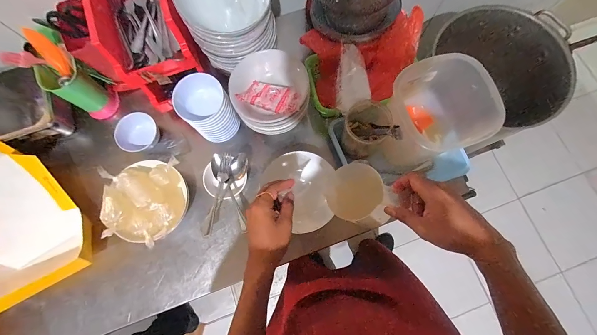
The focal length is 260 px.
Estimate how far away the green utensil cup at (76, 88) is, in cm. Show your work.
Edges: (35, 65), (116, 111)
Real size ≈ 21.7 cm
Apparent size = √((116 - 35)² + (111 - 65)²) = 93 px
Depth = focal length × real size / apparent size = 260 × 21.7 / 93 = 60.7 cm
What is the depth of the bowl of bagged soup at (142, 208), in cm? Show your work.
Edges: (101, 203), (188, 203)
Real size ≈ 18.3 cm
Apparent size = 188 - 101 = 87 px
Depth = focal length × real size / apparent size = 260 × 18.3 / 87 = 54.7 cm
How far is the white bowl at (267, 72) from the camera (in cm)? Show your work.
Edges: (228, 86), (309, 86)
Real size ≈ 16.8 cm
Apparent size = 309 - 228 = 81 px
Depth = focal length × real size / apparent size = 260 × 16.8 / 81 = 53.9 cm
